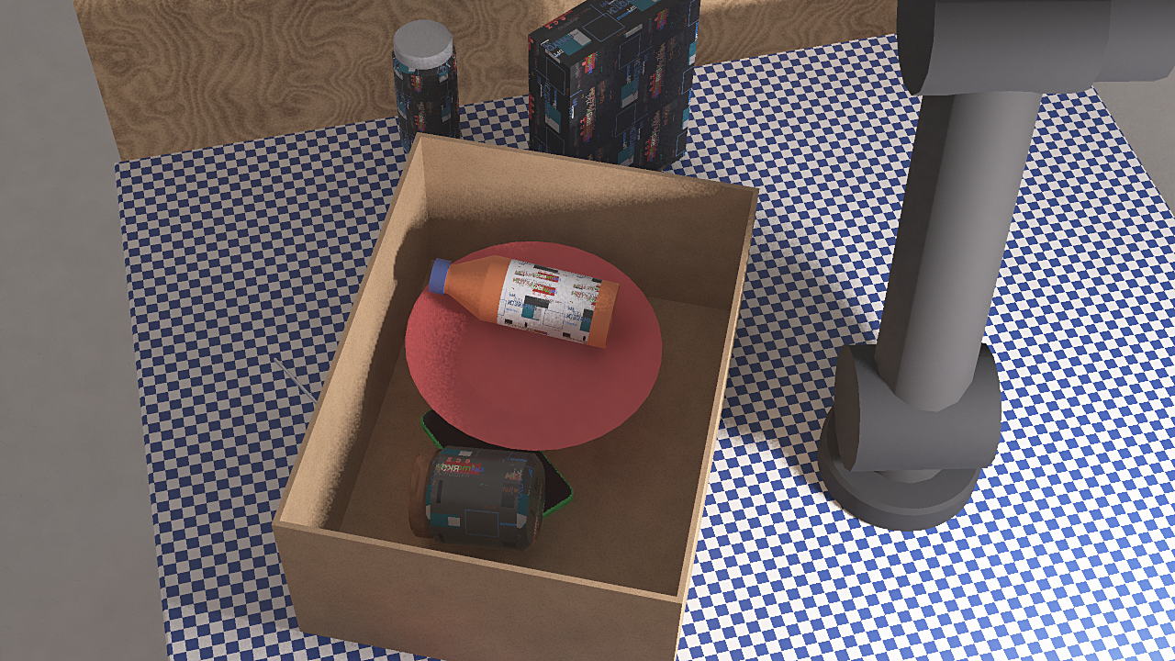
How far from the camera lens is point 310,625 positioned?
1277 mm

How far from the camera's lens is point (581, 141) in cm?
146.0

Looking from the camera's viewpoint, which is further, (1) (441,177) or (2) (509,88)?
(2) (509,88)

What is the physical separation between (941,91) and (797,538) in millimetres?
445

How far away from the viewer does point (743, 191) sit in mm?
1362

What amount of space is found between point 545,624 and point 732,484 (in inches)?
10.26

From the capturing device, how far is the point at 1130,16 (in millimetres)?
1091

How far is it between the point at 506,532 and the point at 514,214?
0.316 metres

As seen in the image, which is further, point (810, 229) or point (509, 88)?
point (509, 88)

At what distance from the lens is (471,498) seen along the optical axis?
1273mm

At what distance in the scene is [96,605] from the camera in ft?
7.369

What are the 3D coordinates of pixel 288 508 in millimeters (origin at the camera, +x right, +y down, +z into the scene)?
(-219, 130, 1176)

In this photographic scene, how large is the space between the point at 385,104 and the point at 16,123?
4.130 feet

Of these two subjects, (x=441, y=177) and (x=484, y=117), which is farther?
(x=484, y=117)

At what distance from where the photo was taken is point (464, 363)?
1361mm

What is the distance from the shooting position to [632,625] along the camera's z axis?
1.165 m

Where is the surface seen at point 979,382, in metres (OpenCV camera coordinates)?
(0.312, 0.041, 1.279)
